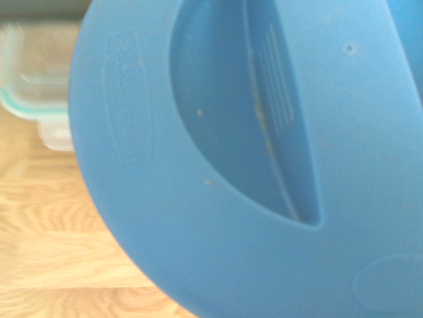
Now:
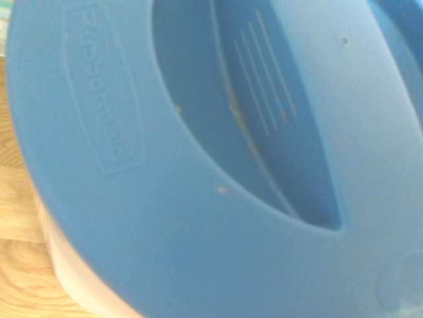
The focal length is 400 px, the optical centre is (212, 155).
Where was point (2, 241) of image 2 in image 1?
[110, 290]
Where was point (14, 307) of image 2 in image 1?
out of view
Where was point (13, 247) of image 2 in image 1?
[120, 293]
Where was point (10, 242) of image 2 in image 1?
[117, 289]
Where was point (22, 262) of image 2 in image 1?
[128, 304]
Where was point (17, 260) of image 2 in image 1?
[124, 303]
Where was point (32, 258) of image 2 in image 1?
[134, 300]
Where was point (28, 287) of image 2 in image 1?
out of view
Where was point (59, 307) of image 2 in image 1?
out of view
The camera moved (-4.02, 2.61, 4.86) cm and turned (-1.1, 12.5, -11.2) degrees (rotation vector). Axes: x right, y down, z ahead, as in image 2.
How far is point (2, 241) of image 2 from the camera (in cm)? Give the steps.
Same point in image 1: (110, 290)
Lens distortion: small
Corrected for the turn = (110, 290) rotated by (1.1, -12.5, 11.2) degrees = (-15, 260)
Disparity in y = 260 - 241 = 19 px
Pixels from centre = 260 - 155 = 105 px
Depth = (focal length * move down - pixels from centre * move ahead) / disparity = (400 * 2.61 - 105 * 4.86) / 19 = (1044 - 510.3) / 19 = 533.7 / 19 = 28.1 cm
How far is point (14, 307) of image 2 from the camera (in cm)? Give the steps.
Same point in image 1: out of view, so can't triangulate
Depth ~ 27.7 cm
